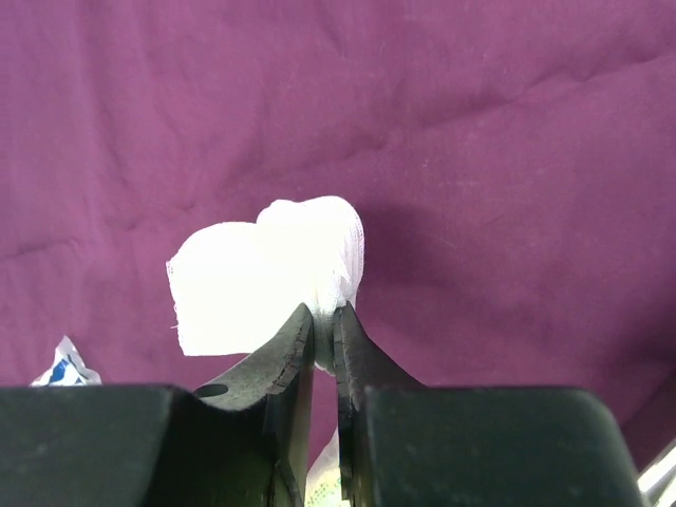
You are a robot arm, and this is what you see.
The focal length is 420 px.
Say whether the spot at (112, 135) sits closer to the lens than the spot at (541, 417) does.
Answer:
No.
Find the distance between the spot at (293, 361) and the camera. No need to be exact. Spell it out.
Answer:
Nine centimetres.
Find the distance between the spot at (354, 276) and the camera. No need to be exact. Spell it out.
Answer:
Fifteen centimetres.
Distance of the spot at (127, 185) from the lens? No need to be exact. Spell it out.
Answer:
Twenty-six centimetres.
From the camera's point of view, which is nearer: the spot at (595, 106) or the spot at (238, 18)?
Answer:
The spot at (595, 106).
